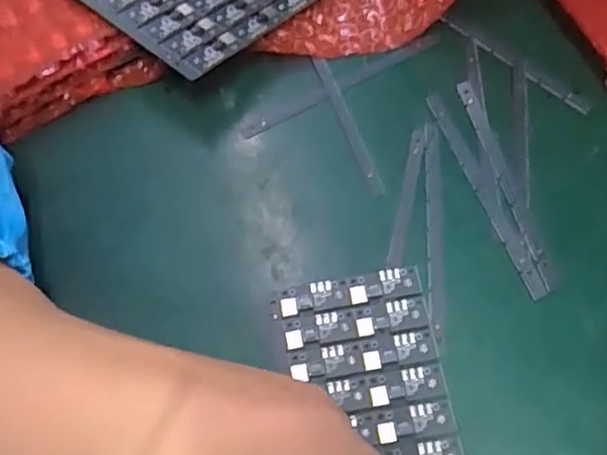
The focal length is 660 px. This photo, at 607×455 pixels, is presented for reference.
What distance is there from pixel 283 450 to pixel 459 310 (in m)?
0.102

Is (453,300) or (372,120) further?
(372,120)

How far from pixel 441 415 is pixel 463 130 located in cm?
11.4

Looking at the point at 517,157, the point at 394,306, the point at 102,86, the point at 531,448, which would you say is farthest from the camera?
the point at 102,86

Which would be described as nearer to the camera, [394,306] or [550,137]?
[394,306]

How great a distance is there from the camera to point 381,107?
267 mm

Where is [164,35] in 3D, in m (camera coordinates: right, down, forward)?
(-0.055, -0.076, 0.264)

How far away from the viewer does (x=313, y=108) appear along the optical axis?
0.273m

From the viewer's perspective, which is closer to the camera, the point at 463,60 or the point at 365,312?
the point at 365,312

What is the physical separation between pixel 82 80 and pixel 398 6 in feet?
0.451

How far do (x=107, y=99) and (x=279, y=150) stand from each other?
0.257 feet

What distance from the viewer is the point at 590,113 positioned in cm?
26.4

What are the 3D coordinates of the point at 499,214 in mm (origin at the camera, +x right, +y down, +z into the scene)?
(74, -5, 245)

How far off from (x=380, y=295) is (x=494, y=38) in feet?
0.427

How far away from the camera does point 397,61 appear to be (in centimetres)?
28.1

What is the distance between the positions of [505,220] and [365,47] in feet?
0.322

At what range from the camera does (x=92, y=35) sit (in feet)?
0.876

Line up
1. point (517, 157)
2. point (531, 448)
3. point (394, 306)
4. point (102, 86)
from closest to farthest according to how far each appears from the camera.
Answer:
point (531, 448), point (394, 306), point (517, 157), point (102, 86)

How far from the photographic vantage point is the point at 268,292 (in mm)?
238

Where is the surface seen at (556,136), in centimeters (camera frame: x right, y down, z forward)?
(10.0, -3.6, 25.9)

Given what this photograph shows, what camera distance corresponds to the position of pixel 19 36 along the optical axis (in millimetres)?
273

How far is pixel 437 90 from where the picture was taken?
26.9cm

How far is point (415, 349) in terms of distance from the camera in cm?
22.3
